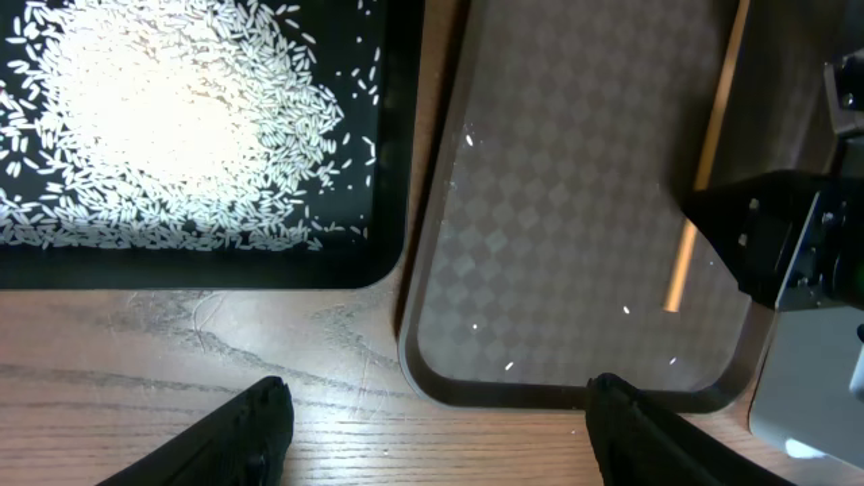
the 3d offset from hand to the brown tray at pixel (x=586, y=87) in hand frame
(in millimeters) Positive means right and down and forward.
+90, -41, +206
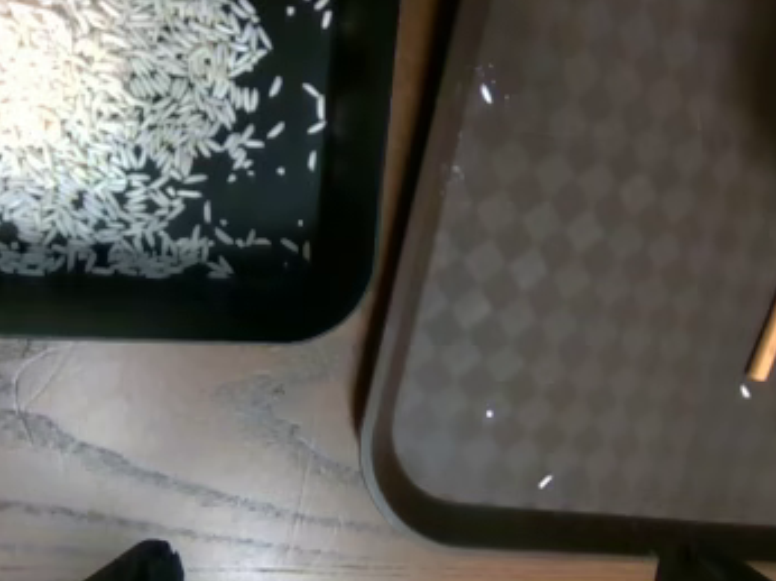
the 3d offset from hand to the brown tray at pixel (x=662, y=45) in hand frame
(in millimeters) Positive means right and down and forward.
+86, -47, +197
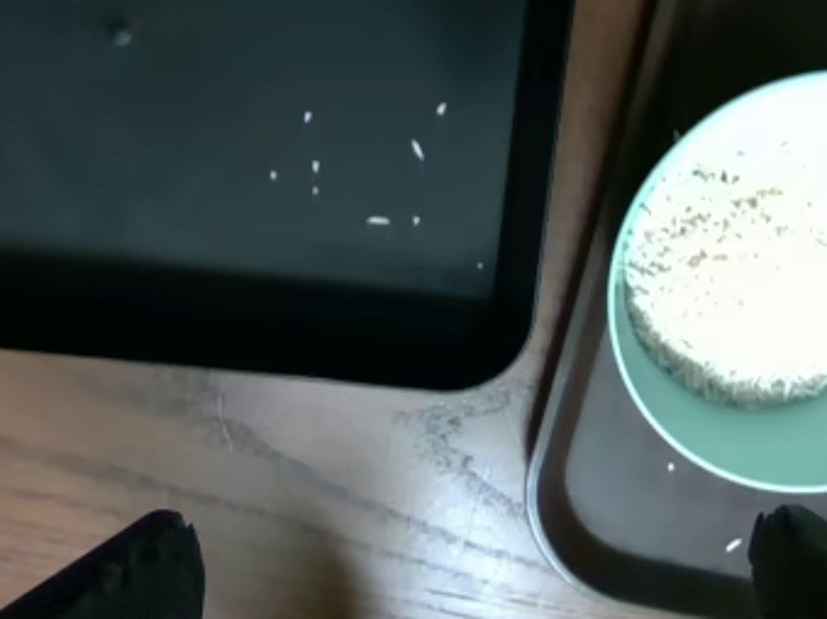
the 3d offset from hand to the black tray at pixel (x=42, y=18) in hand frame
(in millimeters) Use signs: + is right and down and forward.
-131, -36, +180
